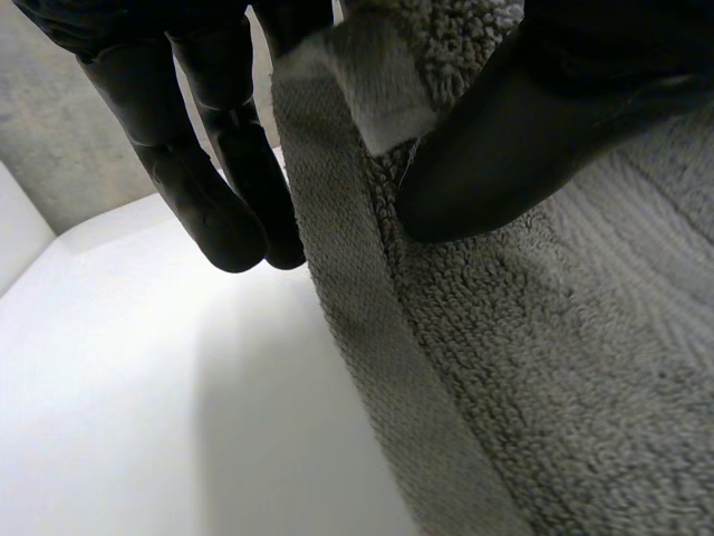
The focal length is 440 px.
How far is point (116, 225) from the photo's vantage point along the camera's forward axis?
494 millimetres

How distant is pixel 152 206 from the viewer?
0.518 m

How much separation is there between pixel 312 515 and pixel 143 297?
226 mm

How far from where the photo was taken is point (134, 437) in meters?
0.178

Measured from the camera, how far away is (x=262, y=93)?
0.555 metres

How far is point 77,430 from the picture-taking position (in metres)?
0.195

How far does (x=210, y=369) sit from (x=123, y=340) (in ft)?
0.289

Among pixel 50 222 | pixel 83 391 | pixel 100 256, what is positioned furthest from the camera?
pixel 50 222

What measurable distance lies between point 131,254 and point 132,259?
0.016 meters

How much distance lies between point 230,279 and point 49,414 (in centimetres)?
11.6

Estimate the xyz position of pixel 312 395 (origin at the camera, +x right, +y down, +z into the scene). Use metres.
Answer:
(-0.017, 0.047, 0.166)

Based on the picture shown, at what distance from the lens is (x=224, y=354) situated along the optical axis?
20.7 cm

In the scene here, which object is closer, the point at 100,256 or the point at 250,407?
the point at 250,407

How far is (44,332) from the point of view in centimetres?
30.5

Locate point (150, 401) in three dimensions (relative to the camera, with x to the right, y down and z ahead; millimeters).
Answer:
(-93, 58, 195)

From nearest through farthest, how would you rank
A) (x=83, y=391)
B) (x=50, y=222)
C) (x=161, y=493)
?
(x=161, y=493) < (x=83, y=391) < (x=50, y=222)

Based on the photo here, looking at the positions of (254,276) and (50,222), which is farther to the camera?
(50,222)

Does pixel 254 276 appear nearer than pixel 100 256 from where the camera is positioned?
Yes

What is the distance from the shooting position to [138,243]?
0.406m

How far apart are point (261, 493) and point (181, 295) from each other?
0.176 meters

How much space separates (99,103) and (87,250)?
19.6 cm

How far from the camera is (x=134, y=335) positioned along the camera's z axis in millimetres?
256

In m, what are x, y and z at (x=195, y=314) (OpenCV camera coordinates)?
(-0.093, 0.025, 0.252)
